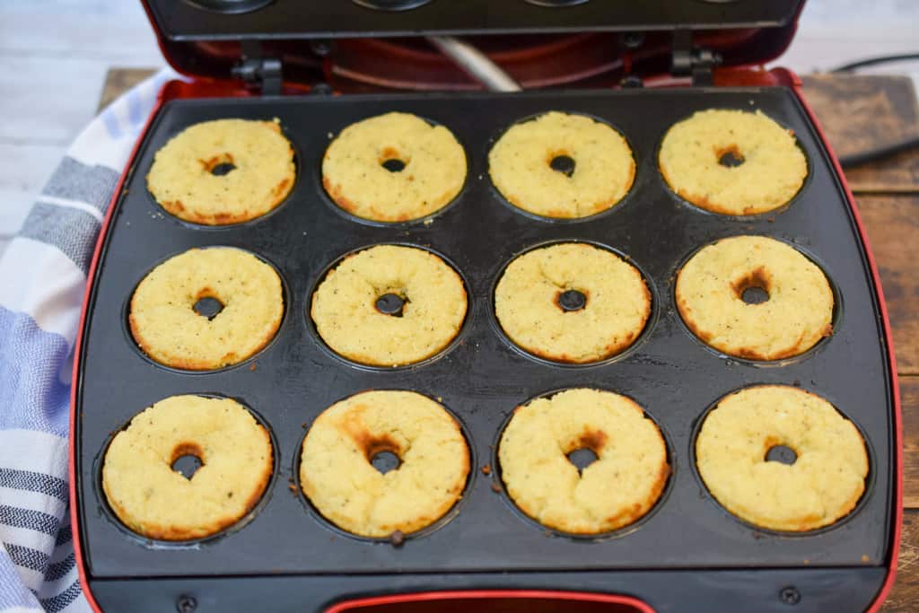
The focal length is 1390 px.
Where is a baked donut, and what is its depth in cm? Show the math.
Pixel: (780, 481)
Opposite edges: (699, 431), (863, 485)
Span in pixels = √((863 - 699)² + (485 - 431)²) = 173 px
True span ≈ 4.7 cm
Depth = focal length · true span / span in pixels = 1390 · 4.7 / 173 = 37.8 cm
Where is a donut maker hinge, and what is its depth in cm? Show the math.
Pixel: (692, 59)
Opposite edges: (674, 31), (713, 83)
Span in pixels = √((713 - 674)² + (83 - 31)²) = 65 px
True span ≈ 2.3 cm
Depth = focal length · true span / span in pixels = 1390 · 2.3 / 65 = 49.2 cm
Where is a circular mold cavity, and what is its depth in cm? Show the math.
Pixel: (582, 463)
Opposite edges: (492, 465), (672, 487)
Span in pixels = √((672 - 492)² + (487 - 465)²) = 181 px
True span ≈ 5.0 cm
Depth = focal length · true span / span in pixels = 1390 · 5.0 / 181 = 38.4 cm
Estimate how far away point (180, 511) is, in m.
0.378
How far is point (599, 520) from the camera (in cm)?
37.6
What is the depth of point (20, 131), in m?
0.581
